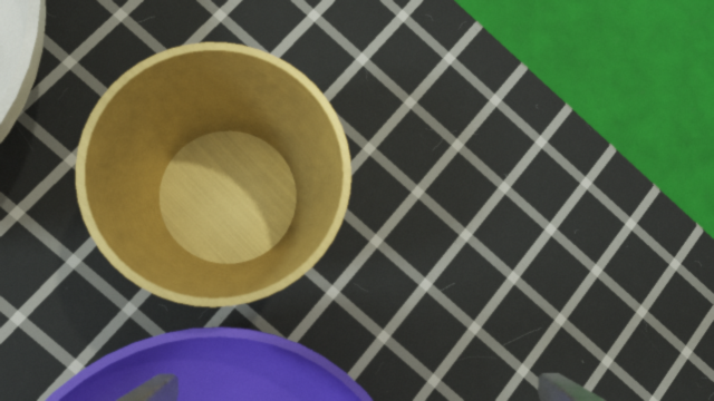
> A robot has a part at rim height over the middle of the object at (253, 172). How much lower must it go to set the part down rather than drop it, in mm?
54 mm
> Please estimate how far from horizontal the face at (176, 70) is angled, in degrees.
85°
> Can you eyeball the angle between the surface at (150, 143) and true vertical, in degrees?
13°
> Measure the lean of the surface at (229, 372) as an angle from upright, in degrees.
53°
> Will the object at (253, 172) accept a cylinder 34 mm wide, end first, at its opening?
yes
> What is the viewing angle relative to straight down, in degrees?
12°
